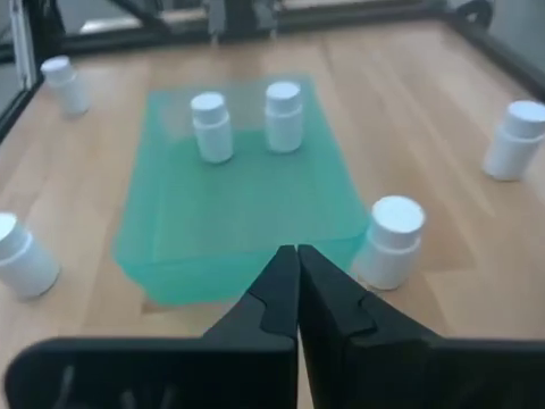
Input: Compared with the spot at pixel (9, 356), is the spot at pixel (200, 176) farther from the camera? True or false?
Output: true
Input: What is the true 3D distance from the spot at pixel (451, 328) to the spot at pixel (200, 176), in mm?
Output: ~277 mm
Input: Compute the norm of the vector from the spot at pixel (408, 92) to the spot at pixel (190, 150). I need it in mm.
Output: Estimated: 306 mm.
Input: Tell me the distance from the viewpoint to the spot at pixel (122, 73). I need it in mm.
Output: The camera is 593 mm from the spot at pixel (122, 73).
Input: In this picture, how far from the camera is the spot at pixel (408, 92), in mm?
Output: That's 509 mm.
